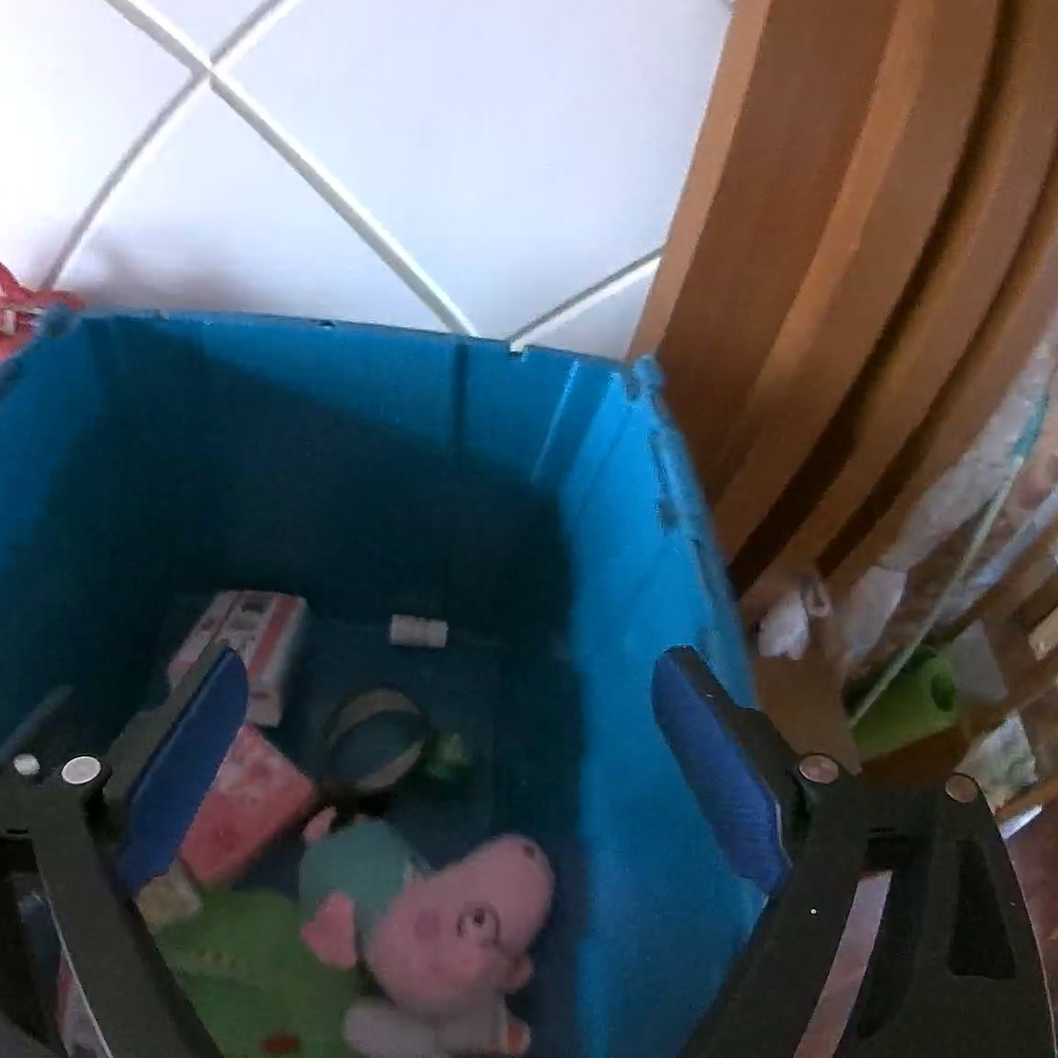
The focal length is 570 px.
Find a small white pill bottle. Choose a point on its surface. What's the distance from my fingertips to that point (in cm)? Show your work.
Where the fingertips would meet: at (460, 643), depth ≈ 12.9 cm
Small white pill bottle: at (417, 631), depth ≈ 45.9 cm
Ahead = object depth - fingertip depth = 45.9 - 12.9 = 33.0 cm
Right of the fingertips ≈ -3.3 cm
Down from the fingertips ≈ 8.4 cm
Distance = √(ahead² + right² + down²) = √(33.0² + (-3.3)² + 8.4²) = 34.2 cm
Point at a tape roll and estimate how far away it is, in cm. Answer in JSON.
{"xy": [375, 739], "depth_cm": 39.1}
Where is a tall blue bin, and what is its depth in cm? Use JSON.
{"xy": [5, 492], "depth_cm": 24.5}
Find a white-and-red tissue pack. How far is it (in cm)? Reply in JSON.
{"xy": [248, 639], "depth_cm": 38.1}
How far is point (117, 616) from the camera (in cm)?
36.5
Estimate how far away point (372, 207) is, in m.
0.450
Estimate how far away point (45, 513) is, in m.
0.282
